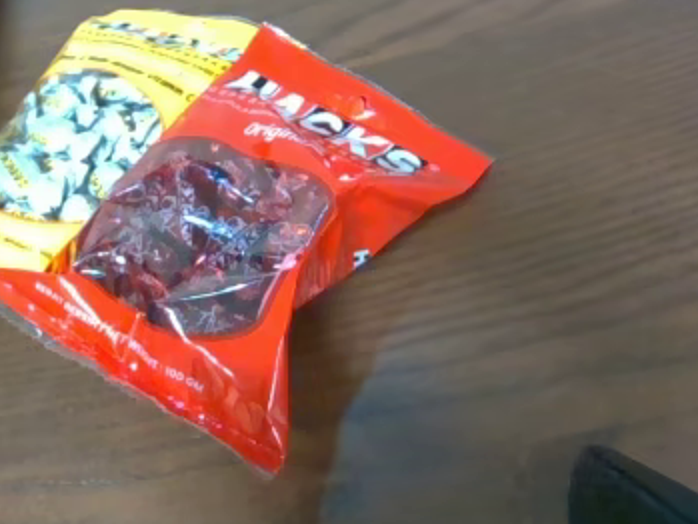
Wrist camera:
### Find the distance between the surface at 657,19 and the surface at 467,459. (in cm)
About 21cm, straight-line.

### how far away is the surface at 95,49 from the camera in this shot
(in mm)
Close to 282mm.

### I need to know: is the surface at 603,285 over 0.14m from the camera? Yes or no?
yes

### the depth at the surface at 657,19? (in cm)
Estimated at 30cm.

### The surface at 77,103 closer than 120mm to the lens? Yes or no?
no

